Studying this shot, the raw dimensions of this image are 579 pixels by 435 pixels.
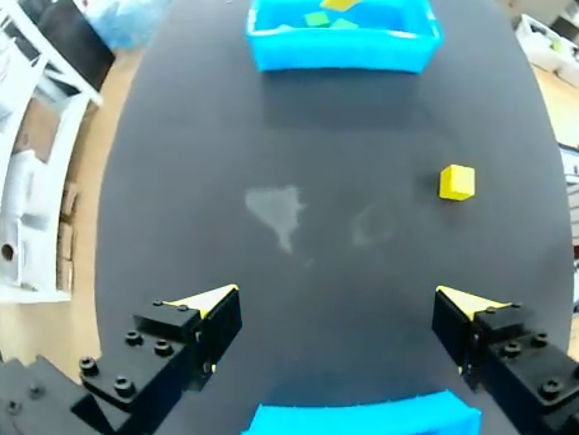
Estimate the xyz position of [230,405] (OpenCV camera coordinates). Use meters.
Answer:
(-0.078, 0.215, 0.250)

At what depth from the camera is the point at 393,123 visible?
28.4 cm

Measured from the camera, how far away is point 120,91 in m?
1.181

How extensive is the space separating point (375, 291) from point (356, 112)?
20.2cm

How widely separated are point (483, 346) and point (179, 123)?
360 mm

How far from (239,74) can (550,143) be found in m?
0.480

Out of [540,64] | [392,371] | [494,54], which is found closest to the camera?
[392,371]

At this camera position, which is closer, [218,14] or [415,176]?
[415,176]

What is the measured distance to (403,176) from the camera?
0.273 metres

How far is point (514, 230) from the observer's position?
0.812ft

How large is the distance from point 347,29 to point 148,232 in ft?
1.047

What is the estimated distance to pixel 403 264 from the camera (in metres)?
0.259

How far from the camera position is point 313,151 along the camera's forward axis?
0.287 m

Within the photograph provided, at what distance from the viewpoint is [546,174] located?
9.84 inches

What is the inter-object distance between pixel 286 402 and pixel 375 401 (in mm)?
97

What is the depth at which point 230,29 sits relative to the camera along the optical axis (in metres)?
0.332

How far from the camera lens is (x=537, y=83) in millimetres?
269

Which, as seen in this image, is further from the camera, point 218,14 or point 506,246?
point 218,14

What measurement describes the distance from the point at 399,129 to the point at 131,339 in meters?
0.312

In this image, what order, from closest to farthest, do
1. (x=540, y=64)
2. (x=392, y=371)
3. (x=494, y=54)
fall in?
1. (x=392, y=371)
2. (x=494, y=54)
3. (x=540, y=64)

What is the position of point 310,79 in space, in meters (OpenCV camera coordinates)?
(0.022, -0.171, 0.303)

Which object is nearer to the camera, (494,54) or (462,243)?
(462,243)

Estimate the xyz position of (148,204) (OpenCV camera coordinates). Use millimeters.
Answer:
(-174, -12, 297)
